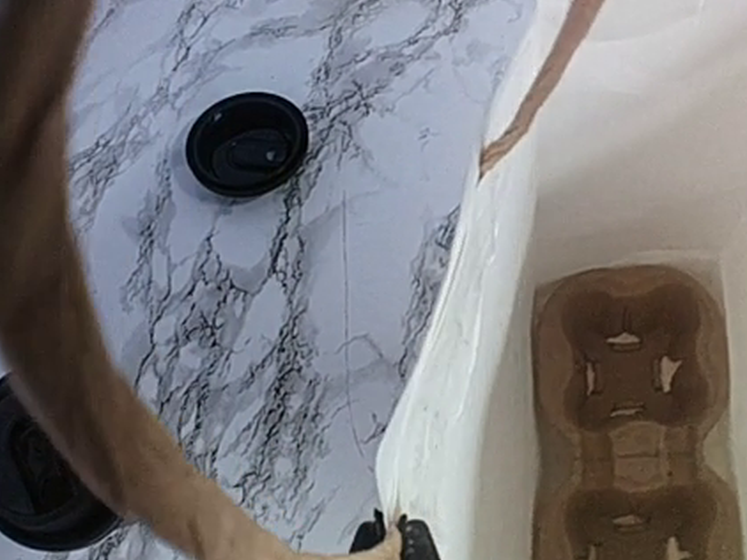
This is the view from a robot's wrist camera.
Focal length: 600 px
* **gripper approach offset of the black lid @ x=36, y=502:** 77 millimetres
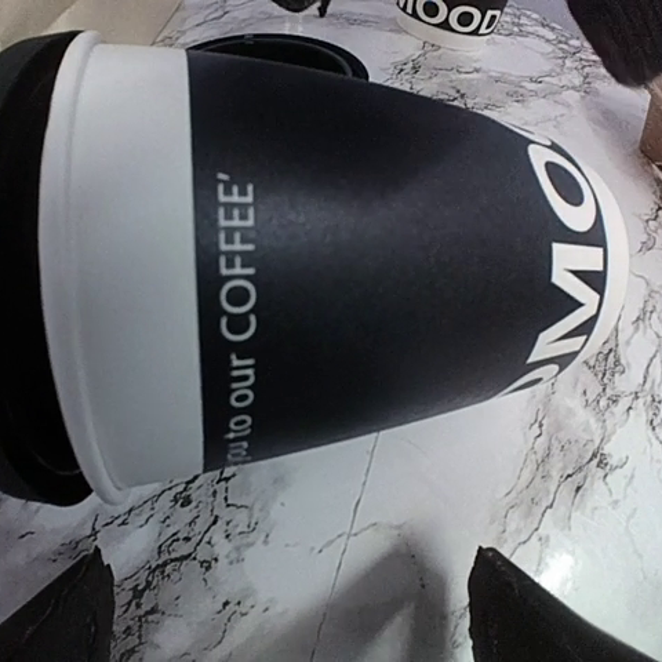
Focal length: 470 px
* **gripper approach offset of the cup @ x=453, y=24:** 213 millimetres
